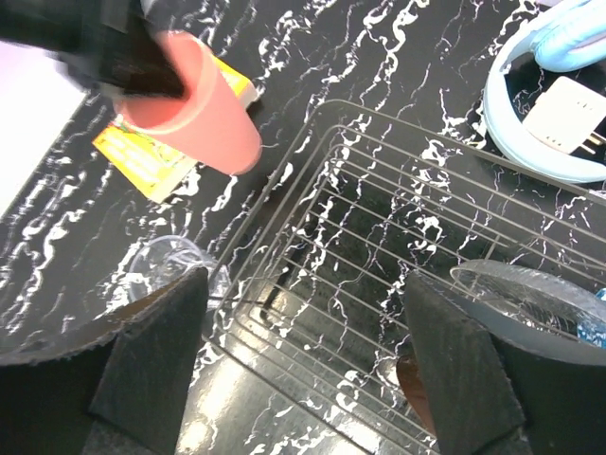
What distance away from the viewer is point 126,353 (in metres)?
0.08

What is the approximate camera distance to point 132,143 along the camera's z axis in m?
0.49

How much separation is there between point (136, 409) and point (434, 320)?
3.37 inches

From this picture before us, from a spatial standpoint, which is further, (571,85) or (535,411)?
(571,85)

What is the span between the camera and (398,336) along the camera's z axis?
0.40 meters

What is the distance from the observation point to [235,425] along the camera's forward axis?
406 millimetres

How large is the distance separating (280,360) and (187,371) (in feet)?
0.99

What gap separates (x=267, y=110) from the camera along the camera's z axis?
1.613 ft

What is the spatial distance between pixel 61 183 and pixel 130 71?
333 millimetres

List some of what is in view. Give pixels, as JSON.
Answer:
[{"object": "clear glass plate", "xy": [530, 294]}]

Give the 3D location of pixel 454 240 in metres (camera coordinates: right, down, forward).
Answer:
(0.164, 0.010, 0.409)

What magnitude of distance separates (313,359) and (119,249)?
0.29m

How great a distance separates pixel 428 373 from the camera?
0.12 m

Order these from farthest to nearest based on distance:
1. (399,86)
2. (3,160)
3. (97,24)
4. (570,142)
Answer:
(3,160), (399,86), (570,142), (97,24)

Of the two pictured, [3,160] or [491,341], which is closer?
[491,341]

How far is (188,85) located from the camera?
1.117 ft

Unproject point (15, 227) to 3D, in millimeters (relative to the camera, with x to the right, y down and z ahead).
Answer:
(-414, -5, 522)

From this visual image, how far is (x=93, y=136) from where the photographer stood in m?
0.54
